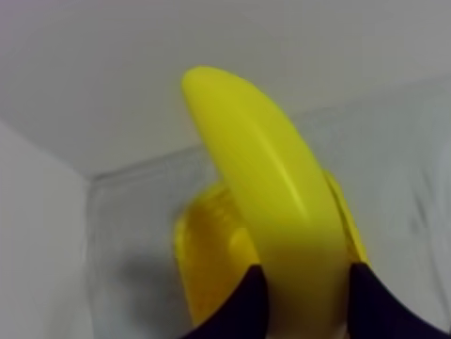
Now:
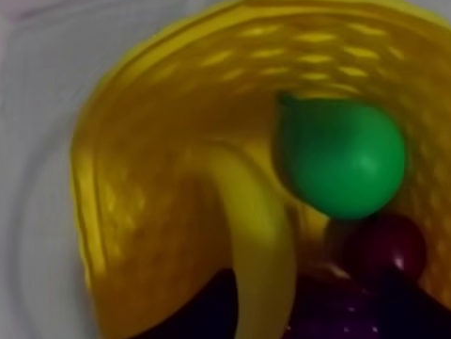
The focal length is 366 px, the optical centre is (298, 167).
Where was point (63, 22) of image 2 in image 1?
[139, 174]
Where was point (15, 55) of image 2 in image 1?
[107, 195]
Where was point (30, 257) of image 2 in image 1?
[130, 315]
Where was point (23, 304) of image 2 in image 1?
out of view
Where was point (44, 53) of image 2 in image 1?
[129, 193]
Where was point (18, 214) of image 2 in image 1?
[120, 290]
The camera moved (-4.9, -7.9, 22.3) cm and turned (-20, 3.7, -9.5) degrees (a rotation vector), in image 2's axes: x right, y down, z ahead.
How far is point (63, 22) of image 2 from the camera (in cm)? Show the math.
In image 1: (139, 174)
Lens distortion: too large to triangulate
Depth ≈ 27.5 cm
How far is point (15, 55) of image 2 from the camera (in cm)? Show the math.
In image 1: (107, 195)
Lens distortion: too large to triangulate
Depth ≈ 27.9 cm
